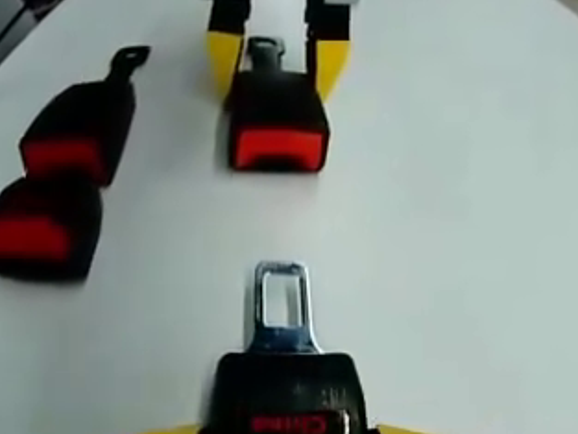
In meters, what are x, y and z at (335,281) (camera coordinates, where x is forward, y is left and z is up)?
(0.172, -0.021, -0.029)

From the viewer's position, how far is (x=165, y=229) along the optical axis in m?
0.179

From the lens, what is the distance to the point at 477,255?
7.53 inches

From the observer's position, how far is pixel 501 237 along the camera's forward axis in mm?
202

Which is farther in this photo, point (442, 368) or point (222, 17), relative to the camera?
point (222, 17)

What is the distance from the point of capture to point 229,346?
14.8cm

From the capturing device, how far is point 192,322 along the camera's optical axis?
0.499 feet

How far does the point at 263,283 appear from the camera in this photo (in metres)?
0.160

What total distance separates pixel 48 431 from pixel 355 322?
13.4 centimetres

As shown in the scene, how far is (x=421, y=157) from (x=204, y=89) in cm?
15.0

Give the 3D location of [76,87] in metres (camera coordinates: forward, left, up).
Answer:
(0.204, 0.126, 0.080)

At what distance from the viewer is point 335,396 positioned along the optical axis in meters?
0.112

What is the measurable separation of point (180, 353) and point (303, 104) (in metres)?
0.136

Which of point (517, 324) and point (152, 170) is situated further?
point (152, 170)

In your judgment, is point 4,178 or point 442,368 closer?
point 442,368

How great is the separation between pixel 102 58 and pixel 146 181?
0.160 metres

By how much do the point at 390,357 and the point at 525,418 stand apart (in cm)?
7.4

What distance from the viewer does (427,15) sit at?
42.2 centimetres

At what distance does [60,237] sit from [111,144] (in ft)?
0.203

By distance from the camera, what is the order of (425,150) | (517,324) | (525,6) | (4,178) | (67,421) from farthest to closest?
(525,6) → (425,150) → (4,178) → (517,324) → (67,421)

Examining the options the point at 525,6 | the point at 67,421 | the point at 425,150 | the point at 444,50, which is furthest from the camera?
the point at 525,6

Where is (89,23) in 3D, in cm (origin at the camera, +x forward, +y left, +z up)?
(32.6, 19.8, 20.0)

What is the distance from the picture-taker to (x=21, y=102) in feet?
0.775
